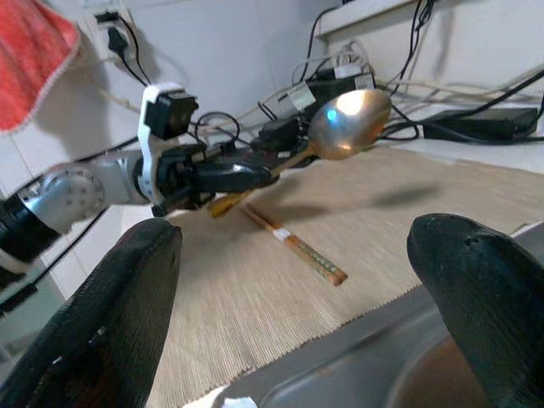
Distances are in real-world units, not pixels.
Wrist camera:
Quick check: how far is point (118, 248) from point (200, 131)? No need to be exact. Answer in a sentence. Answer: My estimate is 72 cm.
Which of these is closer to the viewer: point (336, 297) or point (118, 248)? Answer in a sentence. Answer: That's point (118, 248).
dist point (480, 304) to point (336, 297)? No need to be exact. Tell me briefly. Answer: About 18 cm.
From where the camera sits, does point (480, 304) lie nearer than point (158, 119)? Yes or no? Answer: yes
How far from the camera would you say point (200, 131) is? No need to be exact. Answer in a sentence. Answer: The depth is 76 cm.
What's the range from the camera to point (191, 330)? No need to be exact. Answer in a sentence. Answer: Its depth is about 26 cm.
How far does point (191, 330) sit from point (158, 119)? No need to be exact. Tell me briefly. Answer: About 19 cm apart.
Report the depth value at point (52, 56). No need to be exact. Tell me briefly. Answer: Depth: 60 cm.
